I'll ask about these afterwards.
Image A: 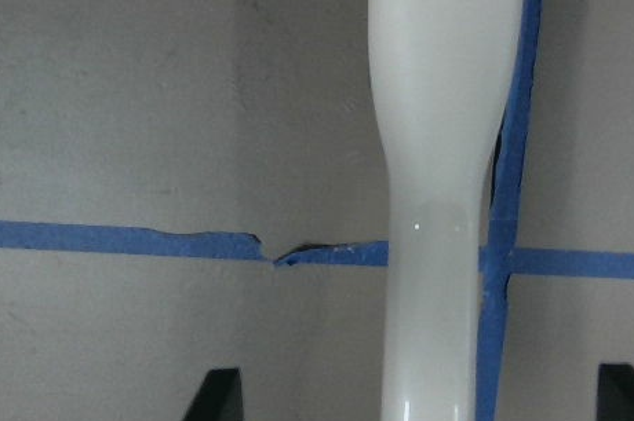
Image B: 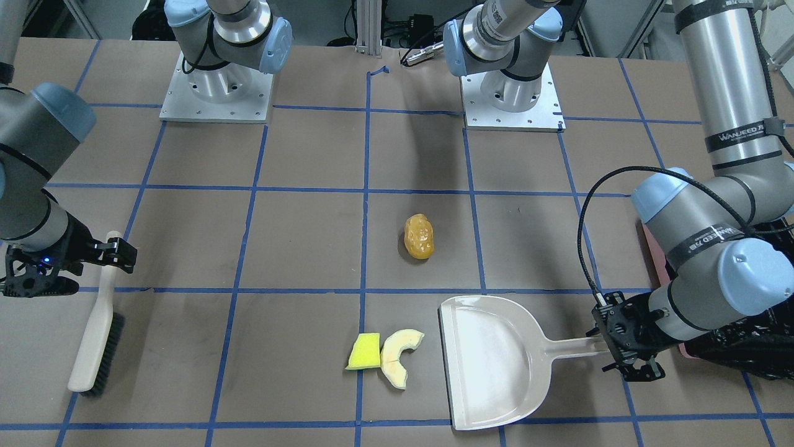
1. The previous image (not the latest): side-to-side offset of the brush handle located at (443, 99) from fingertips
6 millimetres right
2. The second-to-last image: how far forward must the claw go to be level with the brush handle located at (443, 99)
5 millimetres
